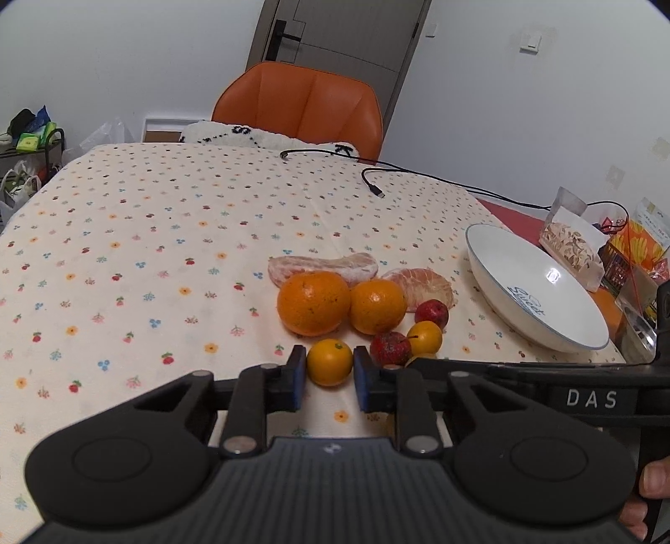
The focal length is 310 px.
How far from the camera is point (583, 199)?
0.705 m

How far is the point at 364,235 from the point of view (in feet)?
1.029

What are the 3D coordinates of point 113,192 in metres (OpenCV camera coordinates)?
(-0.227, -0.091, 0.256)

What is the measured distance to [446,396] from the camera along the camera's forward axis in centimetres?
9.4

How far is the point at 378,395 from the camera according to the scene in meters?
0.101

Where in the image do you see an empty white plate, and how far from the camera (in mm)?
(536,289), 326 mm

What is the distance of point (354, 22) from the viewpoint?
4.046 ft

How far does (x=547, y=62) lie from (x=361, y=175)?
0.995m

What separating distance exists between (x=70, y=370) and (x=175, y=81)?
1626 millimetres

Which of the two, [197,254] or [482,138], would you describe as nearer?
[197,254]

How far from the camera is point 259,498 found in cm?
4.2

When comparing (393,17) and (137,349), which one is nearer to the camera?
(137,349)

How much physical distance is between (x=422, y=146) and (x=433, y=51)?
0.578 m

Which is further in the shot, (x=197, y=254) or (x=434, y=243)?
(x=434, y=243)

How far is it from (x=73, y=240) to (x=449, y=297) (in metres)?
0.317

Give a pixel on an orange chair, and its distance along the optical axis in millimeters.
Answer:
(300,105), 796 millimeters

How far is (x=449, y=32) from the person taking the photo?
112.9cm

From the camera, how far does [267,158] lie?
432 mm

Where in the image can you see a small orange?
(330,362)

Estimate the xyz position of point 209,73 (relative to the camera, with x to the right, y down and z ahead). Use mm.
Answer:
(-614, -1033, 1225)
